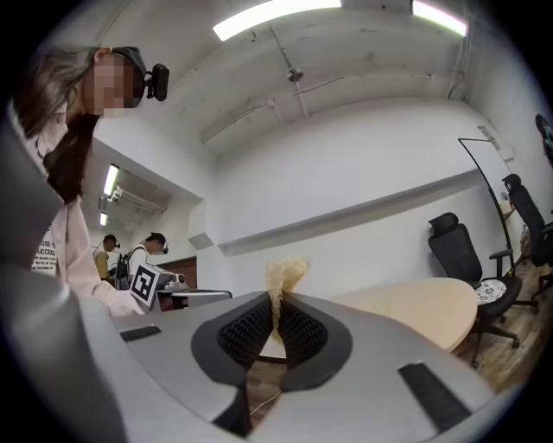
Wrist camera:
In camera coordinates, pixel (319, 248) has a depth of 3.8 ft.
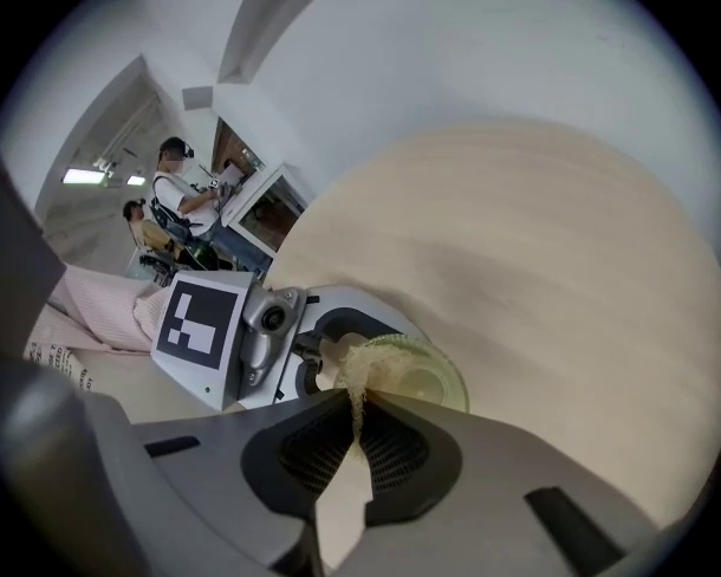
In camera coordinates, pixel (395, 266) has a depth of 0.8 ft.
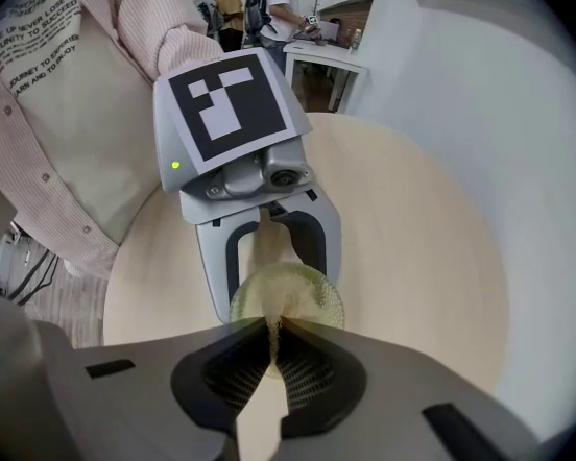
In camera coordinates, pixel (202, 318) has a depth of 0.5 ft.
